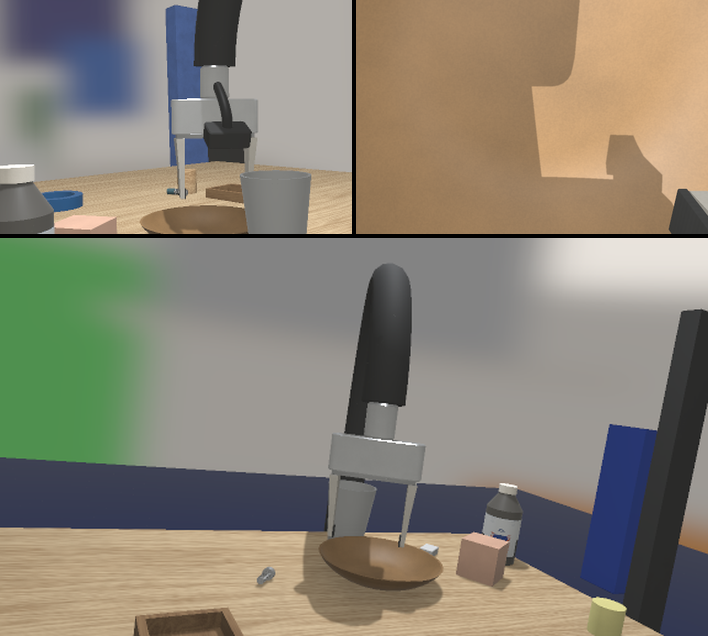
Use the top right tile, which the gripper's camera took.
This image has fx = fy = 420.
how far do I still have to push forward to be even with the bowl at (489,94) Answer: 0.052 meters
